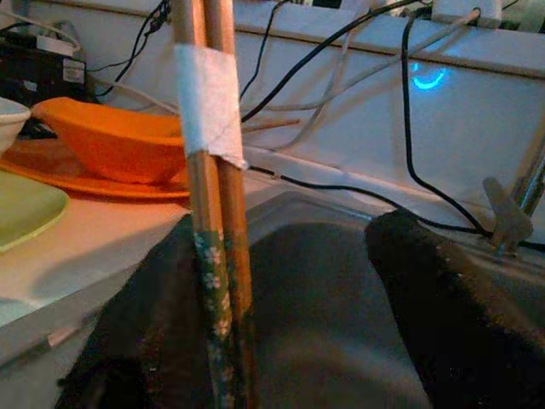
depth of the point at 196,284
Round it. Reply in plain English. From the viewpoint of this photo, the point at 196,284 is 0.07 metres away.
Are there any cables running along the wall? Yes, several cables.
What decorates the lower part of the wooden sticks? The lower part has a pattern of small pale flowers on a green background.
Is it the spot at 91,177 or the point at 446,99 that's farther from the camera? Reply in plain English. Comparing how far the spot at 91,177 and the point at 446,99 are from the camera, the farther is the point at 446,99.
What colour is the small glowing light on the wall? Bright blue.
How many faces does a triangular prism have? A triangular prism has five faces.
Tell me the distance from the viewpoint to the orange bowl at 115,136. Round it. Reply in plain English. From the look of it, the orange bowl at 115,136 is 0.29 metres from the camera.
